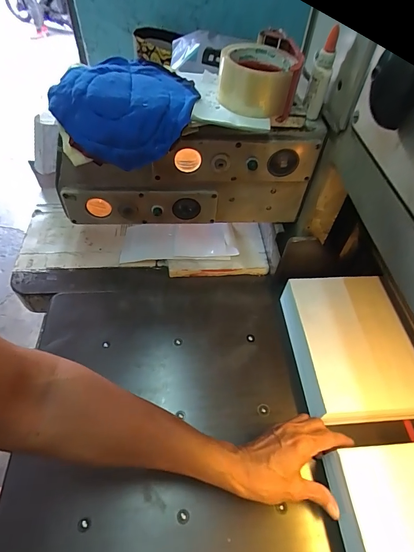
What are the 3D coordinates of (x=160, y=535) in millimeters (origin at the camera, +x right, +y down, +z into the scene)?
(-54, 304, 385)

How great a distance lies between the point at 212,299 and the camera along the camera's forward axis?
0.586 meters

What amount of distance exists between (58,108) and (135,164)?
0.371ft

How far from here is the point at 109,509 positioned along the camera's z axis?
396 mm

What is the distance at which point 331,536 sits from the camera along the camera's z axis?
397 mm

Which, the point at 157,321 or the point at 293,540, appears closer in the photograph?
the point at 293,540

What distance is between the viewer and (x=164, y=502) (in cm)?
40.3

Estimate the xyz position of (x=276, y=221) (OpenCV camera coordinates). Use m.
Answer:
(0.122, -0.095, 0.575)

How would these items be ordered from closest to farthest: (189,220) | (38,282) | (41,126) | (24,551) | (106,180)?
(24,551), (41,126), (106,180), (189,220), (38,282)

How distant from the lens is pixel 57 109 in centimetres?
39.4

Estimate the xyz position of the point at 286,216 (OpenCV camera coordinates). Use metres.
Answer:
(0.137, -0.102, 0.566)

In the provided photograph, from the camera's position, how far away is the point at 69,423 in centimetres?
28.6

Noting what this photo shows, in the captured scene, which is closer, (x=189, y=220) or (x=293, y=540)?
(x=293, y=540)

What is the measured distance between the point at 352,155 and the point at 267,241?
10.02 inches

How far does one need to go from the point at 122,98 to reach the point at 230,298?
0.353m

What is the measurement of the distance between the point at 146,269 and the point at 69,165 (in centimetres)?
23.2

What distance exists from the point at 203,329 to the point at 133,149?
298 millimetres

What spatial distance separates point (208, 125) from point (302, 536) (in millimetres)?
501

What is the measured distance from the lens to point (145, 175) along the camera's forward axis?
1.565 ft

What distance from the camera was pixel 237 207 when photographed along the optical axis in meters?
0.543

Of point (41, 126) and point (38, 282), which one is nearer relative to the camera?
point (41, 126)

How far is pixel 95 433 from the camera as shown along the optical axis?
29.7 centimetres

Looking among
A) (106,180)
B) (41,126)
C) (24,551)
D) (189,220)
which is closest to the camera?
(24,551)
